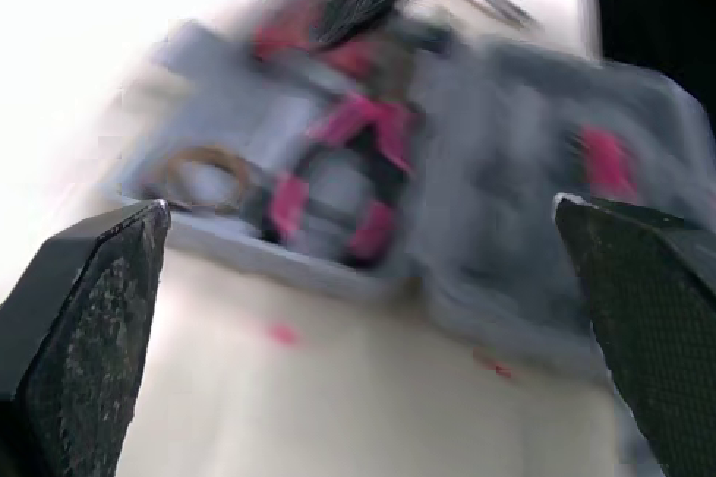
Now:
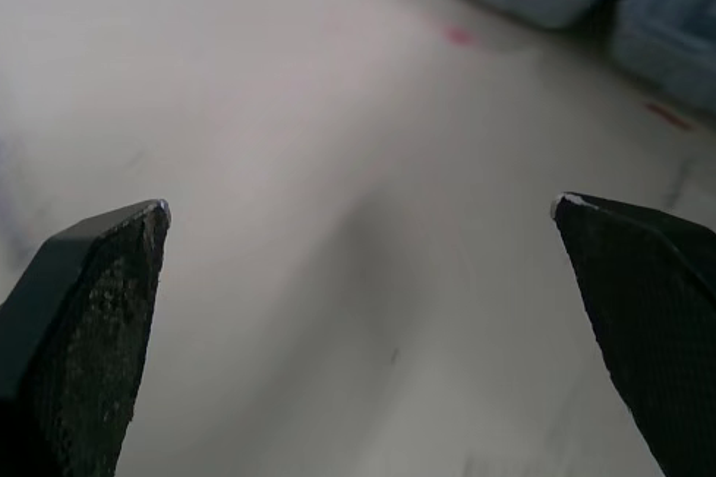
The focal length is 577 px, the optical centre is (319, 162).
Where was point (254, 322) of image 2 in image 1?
out of view
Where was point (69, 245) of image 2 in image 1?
on the gripper
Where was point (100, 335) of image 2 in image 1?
on the gripper
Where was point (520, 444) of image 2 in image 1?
out of view
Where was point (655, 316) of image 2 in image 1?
on the gripper
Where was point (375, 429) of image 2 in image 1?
out of view
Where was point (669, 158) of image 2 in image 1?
[512, 422]
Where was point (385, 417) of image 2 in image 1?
out of view
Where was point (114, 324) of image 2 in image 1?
on the gripper
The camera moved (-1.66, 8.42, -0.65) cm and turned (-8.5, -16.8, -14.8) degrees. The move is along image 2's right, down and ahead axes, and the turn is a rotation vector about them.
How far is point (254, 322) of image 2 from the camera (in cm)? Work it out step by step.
Match in image 1: out of view, so can't triangulate
Depth by eye: about 15.1 cm
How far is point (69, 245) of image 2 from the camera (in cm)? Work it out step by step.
Match in image 1: it moves with the camera, so can't triangulate
Depth by eye: about 7.2 cm
